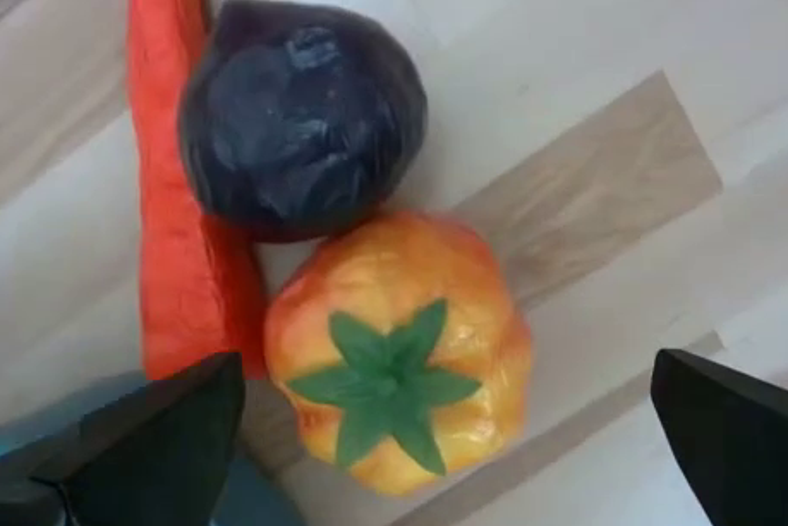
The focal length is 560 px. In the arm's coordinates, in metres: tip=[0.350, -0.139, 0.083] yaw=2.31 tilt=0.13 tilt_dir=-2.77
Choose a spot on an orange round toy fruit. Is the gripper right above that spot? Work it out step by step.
Orange round toy fruit: at (399, 346)
Going straight down, the gripper lands at: (435, 335)
Offset right in the picture ~ -0.009 m
Offset up in the picture ~ -0.003 m
Picture right, in the arm's axes = (cos(yaw), sin(yaw)) = (cos(2.31), sin(2.31)) = (-0.674, 0.739)
Picture up, in the arm's axes = (-sin(yaw), cos(yaw)) = (-0.739, -0.674)
Move = offset right * picture right + offset up * picture up = -0.009 * (-0.674, 0.739) + (-0.003) * (-0.739, -0.674) = (0.008, -0.005) m
New position = tip + move = (0.350, -0.139) + (0.008, -0.005) = (0.358, -0.144) m
Distance to move = sqrt(0.008**2 + (-0.005)**2) = 0.009 m
Lined up (within 0.02 m)? 0.009 < 0.02, so yes
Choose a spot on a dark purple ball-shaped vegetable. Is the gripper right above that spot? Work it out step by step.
Dark purple ball-shaped vegetable: at (303, 107)
Going straight down, the gripper lands at: (435, 335)
Offset right in the picture ~ -0.030 m
Offset up in the picture ~ 0.053 m
Picture right, in the arm's axes = (cos(yaw), sin(yaw)) = (cos(2.31), sin(2.31)) = (-0.674, 0.739)
Picture up, in the arm's axes = (-sin(yaw), cos(yaw)) = (-0.739, -0.674)
Move = offset right * picture right + offset up * picture up = -0.030 * (-0.674, 0.739) + 0.053 * (-0.739, -0.674) = (-0.019, -0.058) m
New position = tip + move = (0.350, -0.139) + (-0.019, -0.058) = (0.331, -0.197) m
Distance to move = sqrt((-0.019)**2 + (-0.058)**2) = 0.061 m
Lined up (within 0.02 m)? 0.061 >= 0.02, so no
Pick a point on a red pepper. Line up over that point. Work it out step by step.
Red pepper: at (205, 301)
Going straight down, the gripper lands at: (435, 335)
Offset right in the picture ~ -0.066 m
Offset up in the picture ~ 0.000 m
Picture right, in the arm's axes = (cos(yaw), sin(yaw)) = (cos(2.31), sin(2.31)) = (-0.674, 0.739)
Picture up, in the arm's axes = (-sin(yaw), cos(yaw)) = (-0.739, -0.674)
Move = offset right * picture right + offset up * picture up = -0.066 * (-0.674, 0.739) + 0.000 * (-0.739, -0.674) = (0.044, -0.049) m
New position = tip + move = (0.350, -0.139) + (0.044, -0.049) = (0.394, -0.188) m
Distance to move = sqrt(0.044**2 + (-0.049)**2) = 0.066 m
Already lined up (within 0.02 m)? 0.066 >= 0.02, so no
